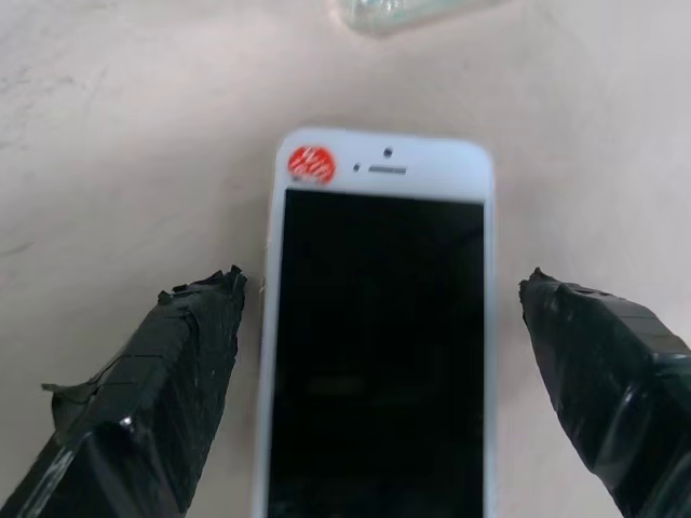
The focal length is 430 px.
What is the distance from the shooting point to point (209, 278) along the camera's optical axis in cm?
9.8

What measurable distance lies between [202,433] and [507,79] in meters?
0.125

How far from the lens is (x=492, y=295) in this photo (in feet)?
0.331

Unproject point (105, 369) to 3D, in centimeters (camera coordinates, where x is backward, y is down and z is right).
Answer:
(-6.3, 1.6, -3.5)

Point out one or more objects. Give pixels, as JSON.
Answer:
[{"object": "white smartphone", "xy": [379, 335]}]

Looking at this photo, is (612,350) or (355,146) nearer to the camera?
(612,350)

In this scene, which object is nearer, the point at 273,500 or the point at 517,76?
the point at 273,500

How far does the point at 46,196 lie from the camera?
0.100m

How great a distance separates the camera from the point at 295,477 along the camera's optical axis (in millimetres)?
89

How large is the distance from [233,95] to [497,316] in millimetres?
88

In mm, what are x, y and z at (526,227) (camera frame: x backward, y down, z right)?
(-120, -9, 52)

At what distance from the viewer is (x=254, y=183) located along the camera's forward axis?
0.109 metres

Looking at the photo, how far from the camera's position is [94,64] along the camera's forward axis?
0.108 metres

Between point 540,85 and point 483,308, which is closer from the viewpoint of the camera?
point 483,308

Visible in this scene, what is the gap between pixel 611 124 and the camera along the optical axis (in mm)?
130

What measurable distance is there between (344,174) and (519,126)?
5.9cm

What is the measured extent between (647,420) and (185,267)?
9.4 cm

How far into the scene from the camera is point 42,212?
9.9 centimetres
